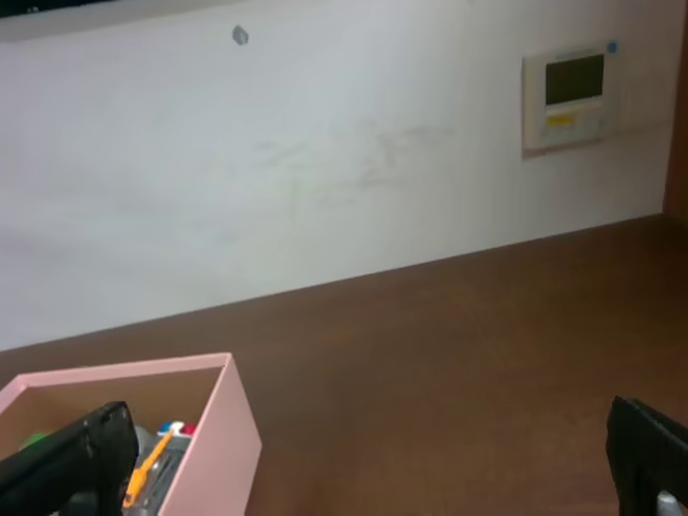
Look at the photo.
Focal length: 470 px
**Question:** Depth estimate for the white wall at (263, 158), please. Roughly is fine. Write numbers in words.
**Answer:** five hundred ninety-seven millimetres

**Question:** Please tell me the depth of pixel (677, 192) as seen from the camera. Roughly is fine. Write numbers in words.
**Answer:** six hundred seventy-eight millimetres

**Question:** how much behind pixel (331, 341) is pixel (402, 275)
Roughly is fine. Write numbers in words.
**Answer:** one hundred twenty-one millimetres

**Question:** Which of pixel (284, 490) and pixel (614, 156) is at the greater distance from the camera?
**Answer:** pixel (614, 156)

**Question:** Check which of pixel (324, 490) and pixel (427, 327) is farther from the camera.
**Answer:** pixel (427, 327)

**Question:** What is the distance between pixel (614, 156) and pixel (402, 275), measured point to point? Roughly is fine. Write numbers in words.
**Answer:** three hundred fifty-four millimetres

